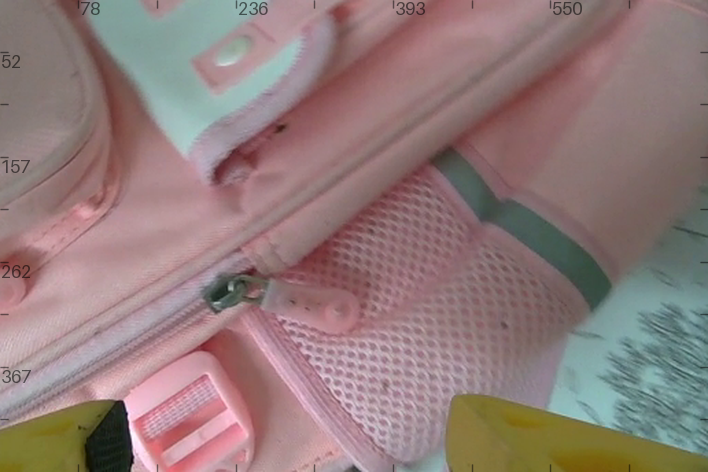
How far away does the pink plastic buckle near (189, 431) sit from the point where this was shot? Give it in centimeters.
15.6 cm
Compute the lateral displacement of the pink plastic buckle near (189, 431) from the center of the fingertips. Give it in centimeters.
left by 2.7 cm
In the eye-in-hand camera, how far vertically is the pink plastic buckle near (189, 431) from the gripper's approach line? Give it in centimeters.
down by 5.1 cm
